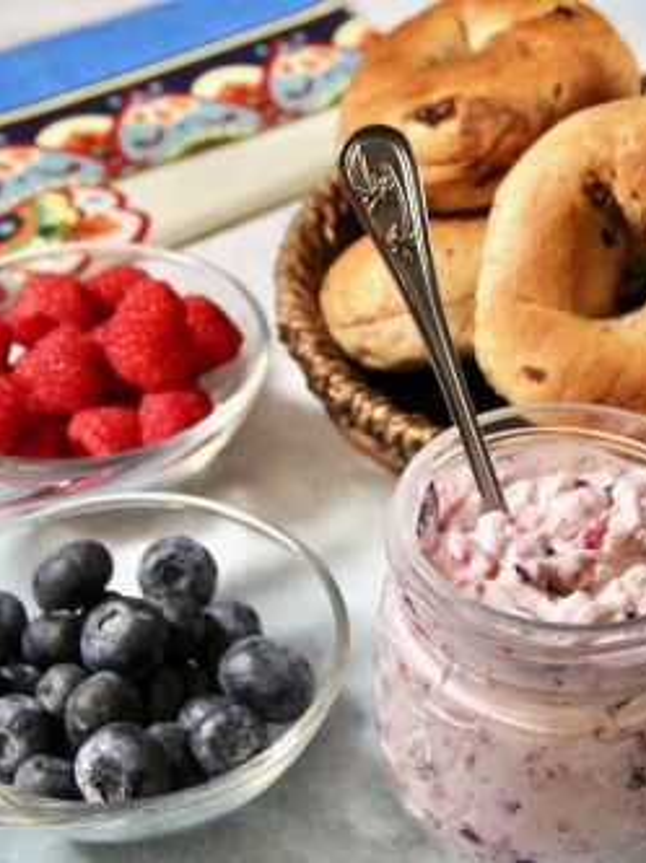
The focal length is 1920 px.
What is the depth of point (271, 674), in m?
0.41
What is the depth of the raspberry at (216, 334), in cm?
52.8
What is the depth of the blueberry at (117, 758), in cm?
39.3
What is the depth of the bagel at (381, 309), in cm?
47.7
